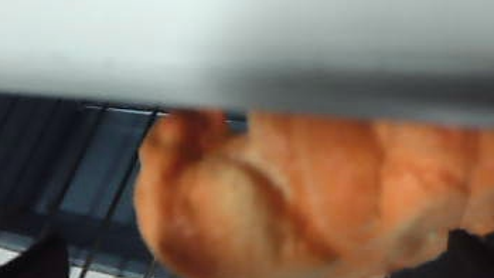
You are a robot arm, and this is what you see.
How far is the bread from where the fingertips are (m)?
0.024 meters
